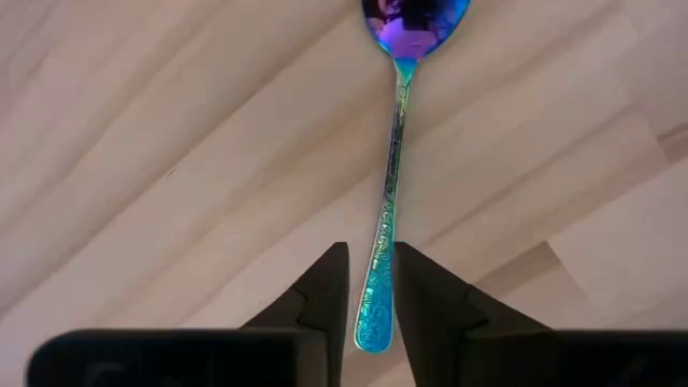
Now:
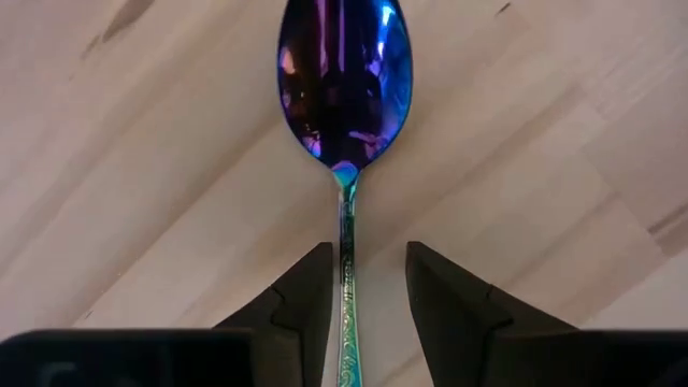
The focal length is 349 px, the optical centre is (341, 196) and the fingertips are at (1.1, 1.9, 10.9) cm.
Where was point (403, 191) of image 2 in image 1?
[453, 84]
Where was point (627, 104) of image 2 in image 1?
[661, 19]
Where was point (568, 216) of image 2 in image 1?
[588, 121]
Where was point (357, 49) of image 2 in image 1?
out of view
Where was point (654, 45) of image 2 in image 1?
out of view
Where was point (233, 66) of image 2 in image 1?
out of view
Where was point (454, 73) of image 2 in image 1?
out of view
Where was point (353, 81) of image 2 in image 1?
out of view
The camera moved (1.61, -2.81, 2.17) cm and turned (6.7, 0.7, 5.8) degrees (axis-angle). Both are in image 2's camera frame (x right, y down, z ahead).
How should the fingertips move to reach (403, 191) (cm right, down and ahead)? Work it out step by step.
Match in image 1: (453, 84)
Lens distortion: small
With the camera's turn undone = (453, 84) rotated by (-6.7, -0.7, -5.8) degrees = (435, 118)
Shift in y = 118 - 191 = -73 px
Pixels from centre = 118 - 196 = -78 px
Depth = (focal length * move down - pixels from centre * move ahead) / shift = (349 * (-2.81) - (-78) * 2.17) / (-73) = (-980.69 - (-169.26)) / (-73) = -811.43 / (-73) = 11.1 cm
Right of the camera = (x - centre x) * depth / focal length = (403 - 341) * 11.1 / 349 = 2.0 cm
Down from the camera = (y - centre y) * depth / focal length = (191 - 196) * 11.1 / 349 = -0.2 cm
Offset = (right, down, depth) - fingertips = (2.0, -0.2, 11.1) - (1.1, 1.9, 10.9) = (0.9, -2.1, 0.2) cm
If I closed now, would that point be between the fingertips? maybe
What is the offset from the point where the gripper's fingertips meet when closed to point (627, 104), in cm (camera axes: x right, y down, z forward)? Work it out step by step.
Match in image 1: (661, 19)
Lens distortion: small
With the camera's turn undone = (661, 19) rotated by (-6.7, -0.7, -5.8) degrees = (620, 41)
Shift in y = 41 - 104 = -63 px
Pixels from centre = 41 - 196 = -155 px
Depth = (focal length * move down - pixels from centre * move ahead) / shift = (349 * (-2.81) - (-155) * 2.17) / (-63) = (-980.69 - (-336.35)) / (-63) = -644.34 / (-63) = 10.2 cm
Right of the camera = (x - centre x) * depth / focal length = (627 - 341) * 10.2 / 349 = 8.4 cm
Down from the camera = (y - centre y) * depth / focal length = (104 - 196) * 10.2 / 349 = -2.7 cm
Offset = (right, down, depth) - fingertips = (8.4, -2.7, 10.2) - (1.1, 1.9, 10.9) = (7.3, -4.6, -0.7) cm
If I closed now, would that point be between the fingertips? no
